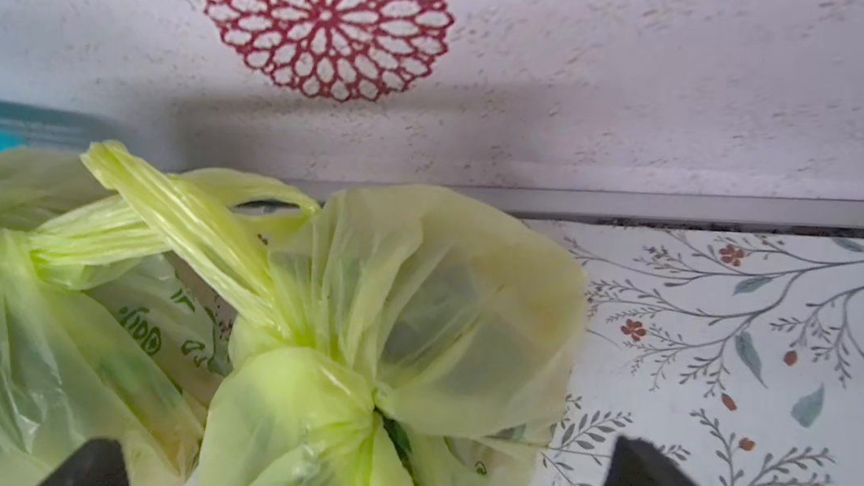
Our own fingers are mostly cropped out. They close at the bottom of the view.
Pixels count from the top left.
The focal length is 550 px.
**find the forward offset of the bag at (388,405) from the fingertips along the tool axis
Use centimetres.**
7

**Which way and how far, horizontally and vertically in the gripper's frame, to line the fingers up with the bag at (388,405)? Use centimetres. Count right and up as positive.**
1, -7

